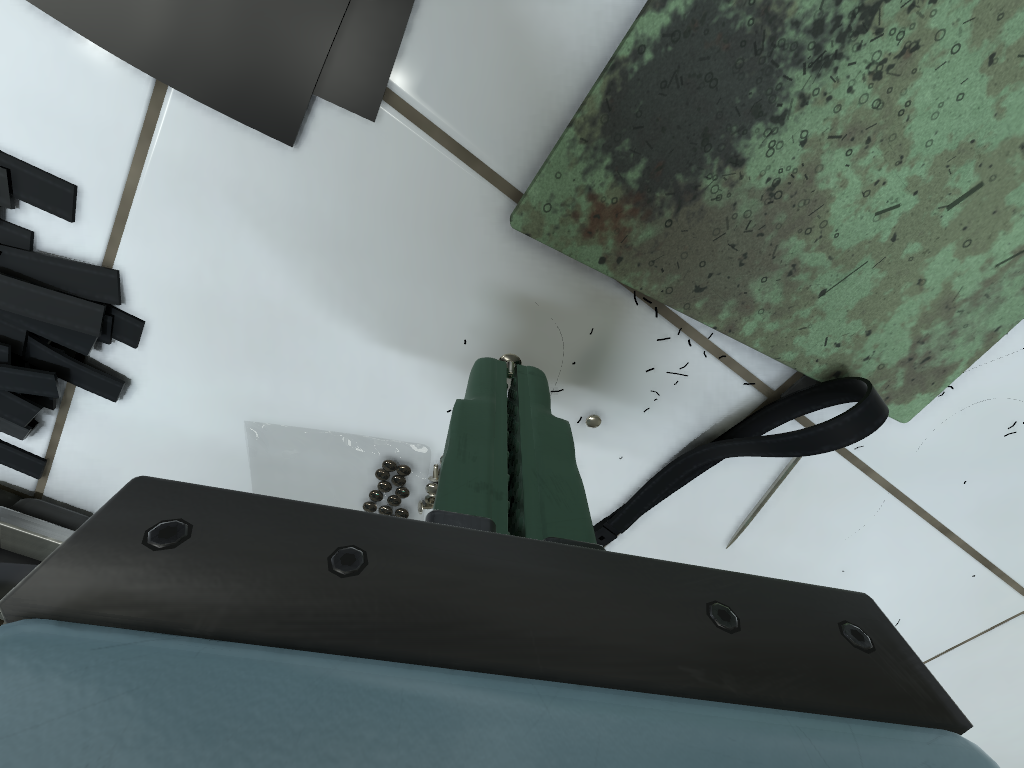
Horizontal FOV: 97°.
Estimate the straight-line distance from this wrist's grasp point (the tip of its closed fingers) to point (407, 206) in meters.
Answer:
0.095

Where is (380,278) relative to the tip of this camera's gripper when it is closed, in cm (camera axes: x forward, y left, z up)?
(5.4, 5.7, 4.9)

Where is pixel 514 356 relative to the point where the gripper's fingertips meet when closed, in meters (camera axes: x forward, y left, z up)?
(-0.002, -0.003, 0.010)

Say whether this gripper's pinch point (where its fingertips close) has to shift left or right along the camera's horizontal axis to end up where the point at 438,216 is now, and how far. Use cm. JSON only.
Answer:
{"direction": "left", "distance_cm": 2.9}

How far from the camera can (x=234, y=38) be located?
0.529ft

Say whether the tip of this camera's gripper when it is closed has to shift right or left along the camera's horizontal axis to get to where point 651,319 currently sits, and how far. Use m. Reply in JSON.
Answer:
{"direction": "right", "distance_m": 0.069}

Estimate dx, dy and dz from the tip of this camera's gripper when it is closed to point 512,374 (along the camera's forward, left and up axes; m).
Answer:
(-0.008, -0.003, 0.004)

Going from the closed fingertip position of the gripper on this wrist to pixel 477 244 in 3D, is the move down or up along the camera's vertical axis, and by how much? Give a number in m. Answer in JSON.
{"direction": "up", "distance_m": 0.063}

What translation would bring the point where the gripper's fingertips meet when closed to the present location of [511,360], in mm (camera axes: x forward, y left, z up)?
(-2, -2, 9)

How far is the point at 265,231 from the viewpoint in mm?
196

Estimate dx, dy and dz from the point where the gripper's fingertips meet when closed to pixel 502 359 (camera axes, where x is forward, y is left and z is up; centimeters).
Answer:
(-0.2, 0.1, 0.9)

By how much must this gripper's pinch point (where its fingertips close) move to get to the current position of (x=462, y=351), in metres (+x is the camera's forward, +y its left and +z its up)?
(0.072, 0.022, 0.017)

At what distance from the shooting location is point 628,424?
24.7 cm

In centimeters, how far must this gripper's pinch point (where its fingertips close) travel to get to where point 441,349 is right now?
8.0

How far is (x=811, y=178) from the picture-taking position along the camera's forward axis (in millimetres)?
178

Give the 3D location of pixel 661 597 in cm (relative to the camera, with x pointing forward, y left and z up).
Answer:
(6.3, -2.1, -2.9)

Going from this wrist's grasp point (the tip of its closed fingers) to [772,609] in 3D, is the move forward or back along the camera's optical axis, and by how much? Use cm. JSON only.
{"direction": "back", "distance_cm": 8.7}
